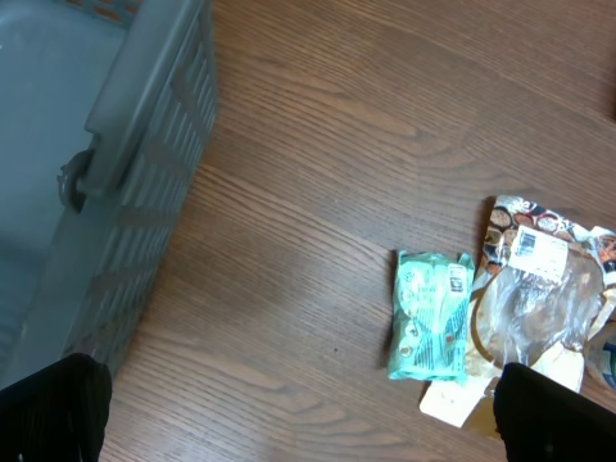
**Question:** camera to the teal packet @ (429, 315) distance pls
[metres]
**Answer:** Around 0.389 metres

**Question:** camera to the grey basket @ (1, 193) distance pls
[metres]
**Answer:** Around 0.374 metres

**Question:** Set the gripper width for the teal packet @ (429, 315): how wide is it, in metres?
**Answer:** Around 0.070 metres

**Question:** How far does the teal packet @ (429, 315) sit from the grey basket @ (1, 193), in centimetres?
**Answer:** Around 40.7 centimetres

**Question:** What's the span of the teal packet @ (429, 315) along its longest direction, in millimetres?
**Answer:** Around 117 millimetres

